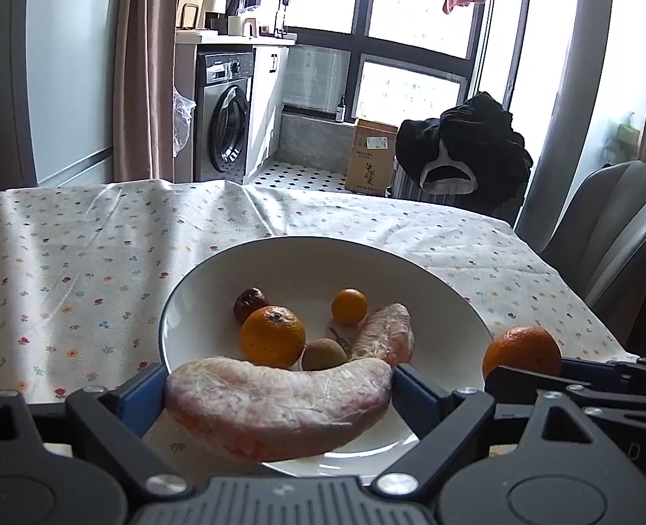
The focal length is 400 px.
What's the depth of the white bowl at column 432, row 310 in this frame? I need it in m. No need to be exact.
0.28 m
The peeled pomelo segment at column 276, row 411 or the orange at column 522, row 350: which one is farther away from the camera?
the orange
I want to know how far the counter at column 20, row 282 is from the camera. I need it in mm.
237 mm
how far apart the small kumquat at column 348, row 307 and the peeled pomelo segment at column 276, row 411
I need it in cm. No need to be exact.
16 cm
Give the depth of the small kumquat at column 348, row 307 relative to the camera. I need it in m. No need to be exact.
0.27 m
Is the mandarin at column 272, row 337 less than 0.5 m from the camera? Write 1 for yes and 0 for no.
1
